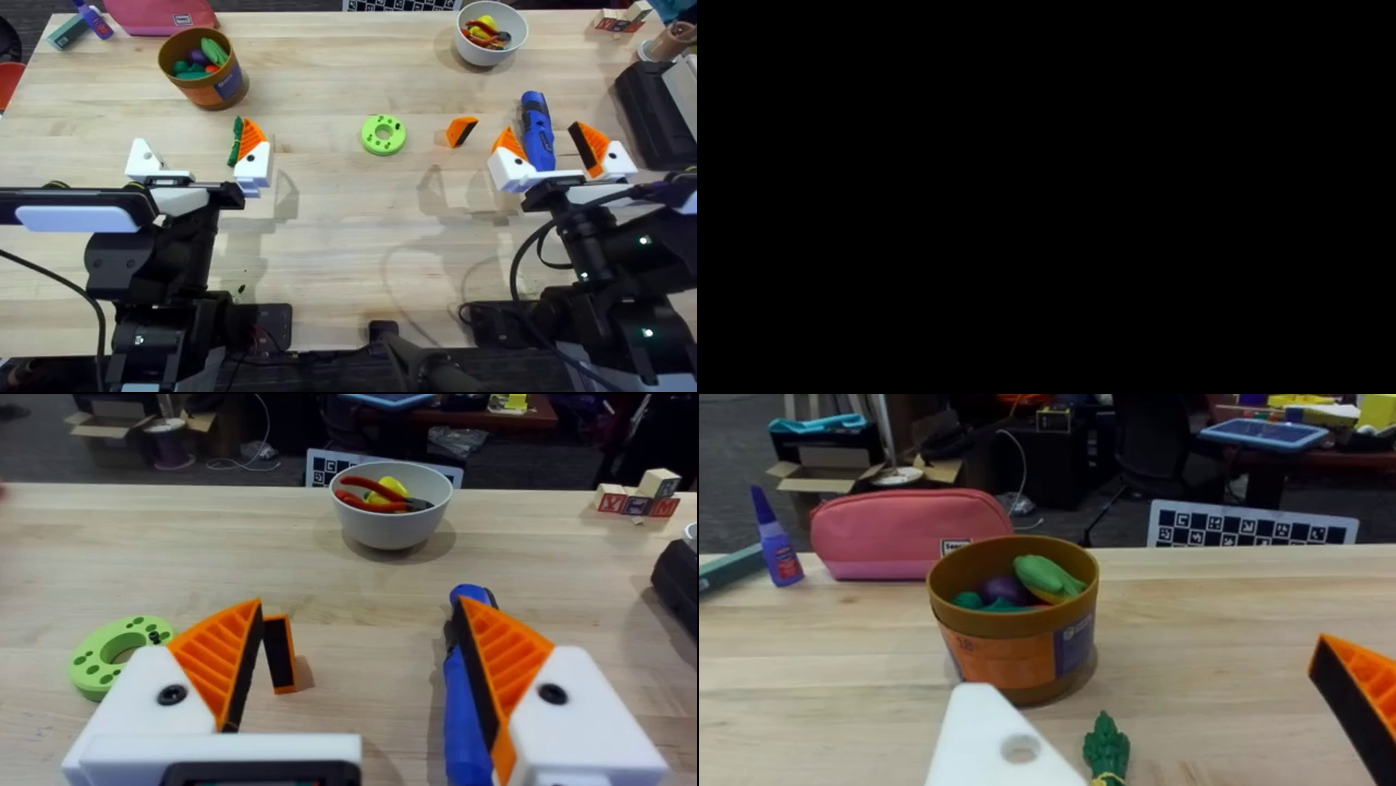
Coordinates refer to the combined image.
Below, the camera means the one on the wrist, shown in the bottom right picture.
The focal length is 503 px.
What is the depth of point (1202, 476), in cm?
218.5
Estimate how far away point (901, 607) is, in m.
0.56
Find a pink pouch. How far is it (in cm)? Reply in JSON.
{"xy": [909, 534], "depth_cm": 58.2}
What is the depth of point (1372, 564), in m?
0.63
